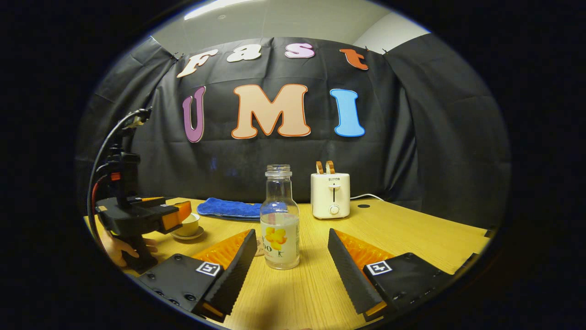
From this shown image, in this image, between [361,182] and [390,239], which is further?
[361,182]

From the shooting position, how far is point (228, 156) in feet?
2.096

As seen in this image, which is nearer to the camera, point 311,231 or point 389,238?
point 389,238

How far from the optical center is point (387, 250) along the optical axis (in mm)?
199

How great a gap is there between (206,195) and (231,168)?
9.95 inches

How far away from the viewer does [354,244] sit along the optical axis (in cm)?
10.0

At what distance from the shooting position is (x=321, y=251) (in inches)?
10.13

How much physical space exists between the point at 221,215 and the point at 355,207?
1.839 feet

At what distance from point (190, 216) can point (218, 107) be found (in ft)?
2.090

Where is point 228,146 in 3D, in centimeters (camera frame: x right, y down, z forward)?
(-32.9, -16.7, 63.0)

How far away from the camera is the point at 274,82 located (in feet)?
1.851

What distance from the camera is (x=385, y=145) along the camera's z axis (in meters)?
0.634

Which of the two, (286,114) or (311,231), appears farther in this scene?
(286,114)

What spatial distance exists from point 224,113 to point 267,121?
0.252 m

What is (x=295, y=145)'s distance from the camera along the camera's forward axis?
642mm

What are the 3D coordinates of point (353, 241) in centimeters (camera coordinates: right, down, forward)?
(5.6, 6.9, 10.5)

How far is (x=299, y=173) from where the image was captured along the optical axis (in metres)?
0.669

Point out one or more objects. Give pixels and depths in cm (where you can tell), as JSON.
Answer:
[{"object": "white toaster", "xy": [330, 195], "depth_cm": 45.3}, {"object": "uncapped water bottle", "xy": [279, 219]}, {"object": "round coaster", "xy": [259, 246]}, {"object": "teacup", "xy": [188, 225], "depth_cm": 23.4}]
